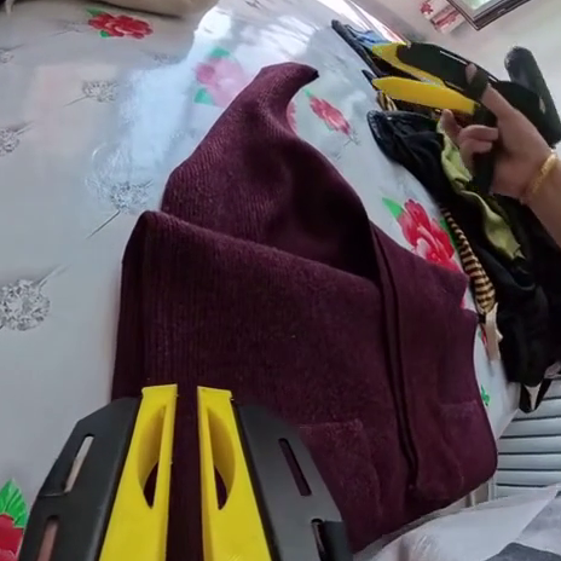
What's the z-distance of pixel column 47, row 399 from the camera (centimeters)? 13.9 centimeters
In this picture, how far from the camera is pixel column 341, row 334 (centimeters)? 24.9 centimeters
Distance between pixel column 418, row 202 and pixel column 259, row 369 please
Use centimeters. 45.5 centimeters
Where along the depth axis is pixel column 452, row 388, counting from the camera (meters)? 0.347 meters
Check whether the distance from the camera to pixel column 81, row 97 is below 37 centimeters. yes
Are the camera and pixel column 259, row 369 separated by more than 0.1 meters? yes
